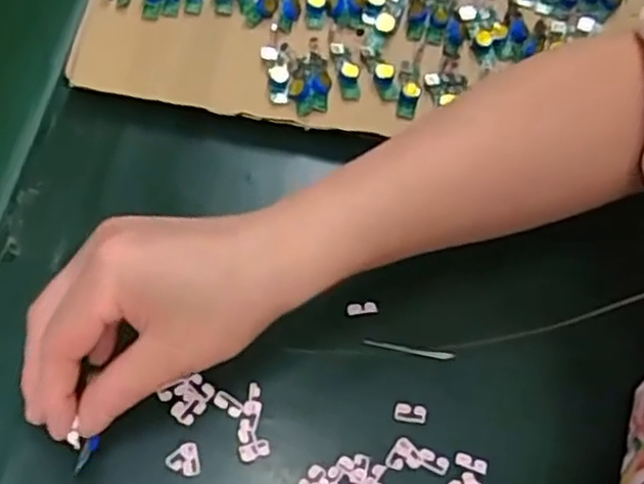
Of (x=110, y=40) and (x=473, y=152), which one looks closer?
(x=473, y=152)

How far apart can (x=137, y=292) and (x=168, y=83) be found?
18.2cm

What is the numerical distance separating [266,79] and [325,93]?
3.6cm

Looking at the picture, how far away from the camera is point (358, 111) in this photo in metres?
0.440

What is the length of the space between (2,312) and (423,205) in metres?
0.215

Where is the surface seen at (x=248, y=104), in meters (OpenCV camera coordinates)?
(-0.043, -0.078, 0.430)

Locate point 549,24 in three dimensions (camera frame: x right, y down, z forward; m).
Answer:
(0.139, -0.133, 0.486)

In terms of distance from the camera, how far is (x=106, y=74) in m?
0.427

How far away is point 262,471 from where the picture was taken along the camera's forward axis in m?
0.346

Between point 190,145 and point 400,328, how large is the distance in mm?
164

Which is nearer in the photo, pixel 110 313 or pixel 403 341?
pixel 110 313

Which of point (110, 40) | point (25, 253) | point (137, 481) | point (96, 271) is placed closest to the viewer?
point (96, 271)

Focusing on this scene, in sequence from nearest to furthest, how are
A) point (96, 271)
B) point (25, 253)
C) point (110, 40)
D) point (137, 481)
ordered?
point (96, 271) < point (137, 481) < point (25, 253) < point (110, 40)

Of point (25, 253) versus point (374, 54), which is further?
point (374, 54)

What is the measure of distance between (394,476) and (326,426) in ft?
0.131

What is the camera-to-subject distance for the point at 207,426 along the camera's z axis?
35.2cm

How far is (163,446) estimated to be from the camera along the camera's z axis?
13.61 inches

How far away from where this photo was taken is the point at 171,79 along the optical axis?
43.0cm

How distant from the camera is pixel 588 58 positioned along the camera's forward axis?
0.365 metres

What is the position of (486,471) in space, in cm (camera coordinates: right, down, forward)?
(7.9, 11.2, 36.0)

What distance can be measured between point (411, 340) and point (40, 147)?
233 millimetres

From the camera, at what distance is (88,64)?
430mm

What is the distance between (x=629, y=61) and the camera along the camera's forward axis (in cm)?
36.0
